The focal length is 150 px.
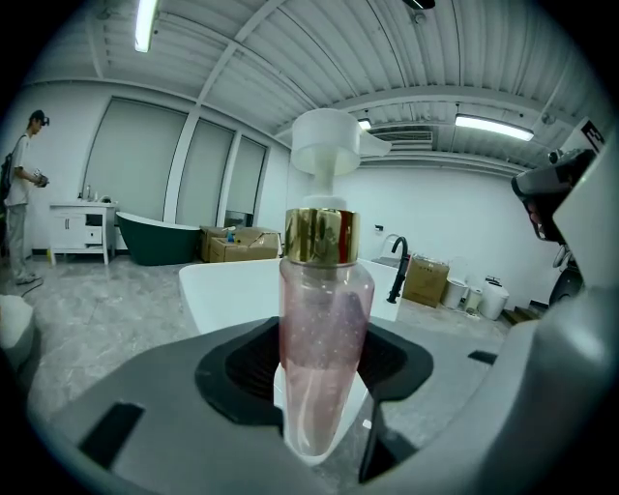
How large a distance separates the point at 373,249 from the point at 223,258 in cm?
301.0

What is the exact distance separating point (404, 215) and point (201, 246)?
156.31 inches

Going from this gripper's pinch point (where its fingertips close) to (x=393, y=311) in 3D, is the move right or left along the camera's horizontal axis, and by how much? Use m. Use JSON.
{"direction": "right", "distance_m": 0.300}

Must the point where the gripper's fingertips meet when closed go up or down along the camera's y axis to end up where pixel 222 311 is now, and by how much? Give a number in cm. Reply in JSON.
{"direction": "down", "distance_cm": 12.1}

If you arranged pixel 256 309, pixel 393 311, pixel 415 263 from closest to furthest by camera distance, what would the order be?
pixel 256 309 < pixel 393 311 < pixel 415 263

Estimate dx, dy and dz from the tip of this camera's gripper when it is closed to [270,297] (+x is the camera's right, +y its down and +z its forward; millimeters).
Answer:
(-146, 122, 366)

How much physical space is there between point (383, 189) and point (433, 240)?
1.574m

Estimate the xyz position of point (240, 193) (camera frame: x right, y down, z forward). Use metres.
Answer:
(-1.594, -1.188, 3.029)

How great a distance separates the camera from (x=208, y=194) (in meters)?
2.510

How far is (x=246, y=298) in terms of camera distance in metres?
0.436

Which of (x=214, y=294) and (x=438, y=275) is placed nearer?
(x=214, y=294)

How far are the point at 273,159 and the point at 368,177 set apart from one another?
2420 millimetres

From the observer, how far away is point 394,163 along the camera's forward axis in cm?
282.4

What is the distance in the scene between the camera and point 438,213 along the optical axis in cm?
240.8

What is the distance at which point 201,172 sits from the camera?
89.85 inches

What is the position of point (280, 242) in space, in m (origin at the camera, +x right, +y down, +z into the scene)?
(-0.453, -0.059, 2.127)

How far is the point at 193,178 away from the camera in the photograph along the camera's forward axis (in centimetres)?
220.6

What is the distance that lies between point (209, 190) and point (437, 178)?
472.8 centimetres

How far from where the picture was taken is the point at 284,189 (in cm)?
374.3

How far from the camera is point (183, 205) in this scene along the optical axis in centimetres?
218.3

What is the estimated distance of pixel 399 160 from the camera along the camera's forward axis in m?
2.739

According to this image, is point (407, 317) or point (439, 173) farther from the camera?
point (439, 173)

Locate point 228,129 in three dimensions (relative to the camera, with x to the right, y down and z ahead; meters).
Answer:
(-1.727, -2.473, 2.355)

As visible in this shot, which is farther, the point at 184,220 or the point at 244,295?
the point at 184,220

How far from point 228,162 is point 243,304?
3237 mm

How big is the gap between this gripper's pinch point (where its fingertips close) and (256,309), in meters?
0.344

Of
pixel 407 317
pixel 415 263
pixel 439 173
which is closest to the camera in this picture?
pixel 407 317
